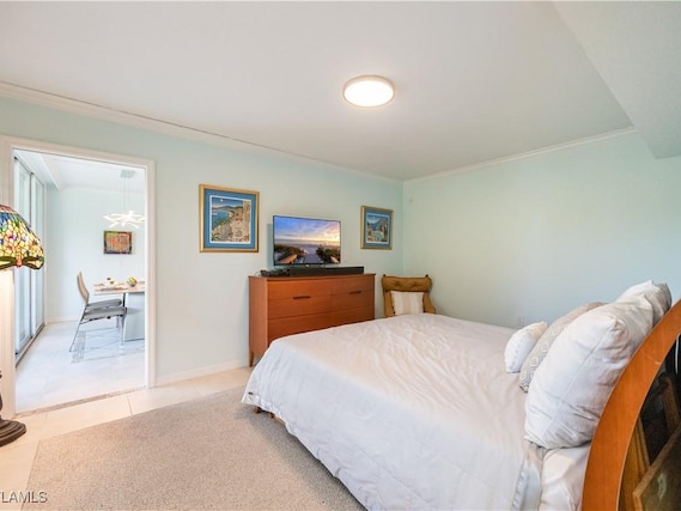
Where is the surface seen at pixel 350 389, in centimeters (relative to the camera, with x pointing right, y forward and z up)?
(5, 156, -67)

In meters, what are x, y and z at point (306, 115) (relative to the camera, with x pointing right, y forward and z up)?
(-0.28, 2.66, 1.19)

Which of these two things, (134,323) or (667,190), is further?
(134,323)

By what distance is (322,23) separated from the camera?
1594 mm

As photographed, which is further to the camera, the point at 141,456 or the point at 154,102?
the point at 154,102

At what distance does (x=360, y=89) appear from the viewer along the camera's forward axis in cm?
214

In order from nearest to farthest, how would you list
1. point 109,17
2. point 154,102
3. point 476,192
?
point 109,17
point 154,102
point 476,192

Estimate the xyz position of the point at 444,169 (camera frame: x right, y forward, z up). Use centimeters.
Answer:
(142, 422, 117)

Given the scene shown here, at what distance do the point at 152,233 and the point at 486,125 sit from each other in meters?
3.18

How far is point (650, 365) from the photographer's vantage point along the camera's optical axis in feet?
2.74

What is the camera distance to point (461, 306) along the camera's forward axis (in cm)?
421

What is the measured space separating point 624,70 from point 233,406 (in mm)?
3213

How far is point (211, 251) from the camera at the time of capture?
128 inches

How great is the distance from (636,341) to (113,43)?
9.11ft

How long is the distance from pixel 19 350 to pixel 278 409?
12.5ft

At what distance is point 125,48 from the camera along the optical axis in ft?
5.98

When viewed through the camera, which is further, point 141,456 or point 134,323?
point 134,323

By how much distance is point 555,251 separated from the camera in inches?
131

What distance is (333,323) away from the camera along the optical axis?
357 centimetres

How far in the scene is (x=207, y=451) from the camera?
192 cm

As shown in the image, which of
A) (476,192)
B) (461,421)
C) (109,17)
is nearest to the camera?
(461,421)

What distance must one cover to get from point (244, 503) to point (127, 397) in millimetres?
1765

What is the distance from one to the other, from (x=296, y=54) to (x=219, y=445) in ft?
7.97
